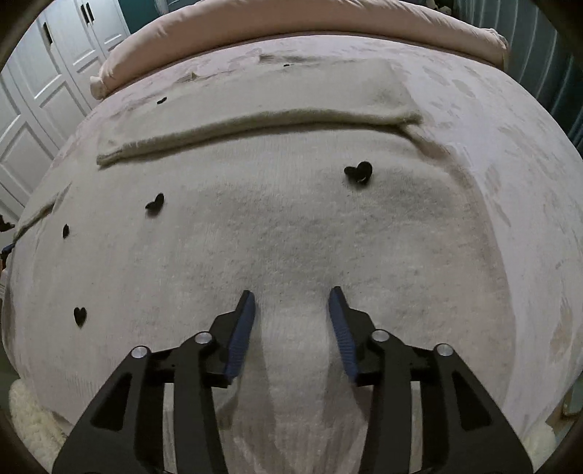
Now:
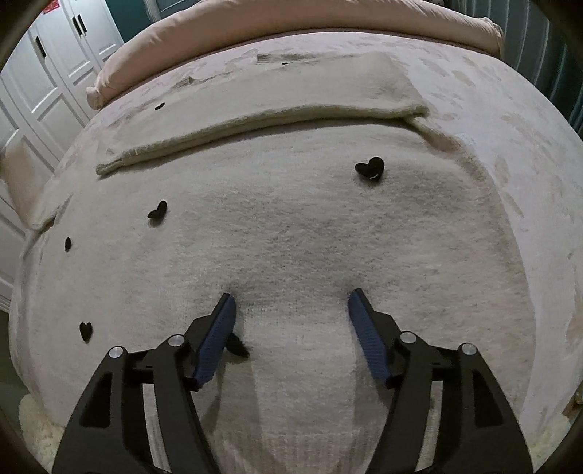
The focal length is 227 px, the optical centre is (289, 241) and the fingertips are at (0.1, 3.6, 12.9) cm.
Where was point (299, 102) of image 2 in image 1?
[297, 105]
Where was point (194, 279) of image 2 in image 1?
[189, 270]
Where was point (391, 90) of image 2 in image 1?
[387, 97]
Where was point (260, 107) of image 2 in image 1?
[260, 107]
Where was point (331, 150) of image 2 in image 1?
[323, 153]
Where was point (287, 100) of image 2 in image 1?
[286, 102]
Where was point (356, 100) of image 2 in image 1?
[353, 105]
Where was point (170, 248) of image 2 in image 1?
[166, 239]
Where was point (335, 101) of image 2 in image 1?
[332, 105]
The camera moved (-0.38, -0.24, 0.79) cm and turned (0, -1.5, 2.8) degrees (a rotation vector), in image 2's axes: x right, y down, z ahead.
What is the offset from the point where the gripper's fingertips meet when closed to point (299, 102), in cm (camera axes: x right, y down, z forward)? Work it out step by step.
Match in image 1: (297, 105)
Lens distortion: too large to triangulate
Depth by eye ≈ 19.3 cm
Right of the camera ≈ 1.0 cm
Down from the camera ≈ -13.7 cm
From the fingertips = (right, down, depth) - fingertips = (1.0, -13.7, 19.3) - (0.1, 3.6, 12.9) = (0.9, -17.3, 6.4) cm
Between the fingers? no
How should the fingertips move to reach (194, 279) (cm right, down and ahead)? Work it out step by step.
Match in image 1: (189, 270)
Lens distortion: small
Corrected for the turn = (189, 270) rotated by (0, 1.5, -2.8) degrees = (198, 274)
Shift in y = 274 - 279 = -5 px, too small to triangulate
Depth by eye ≈ 13.6 cm
Right of the camera ≈ -6.2 cm
Down from the camera ≈ 2.4 cm
From the fingertips = (right, down, depth) - fingertips = (-6.2, 2.4, 13.6) - (0.1, 3.6, 12.9) = (-6.3, -1.2, 0.7) cm
Between the fingers? no
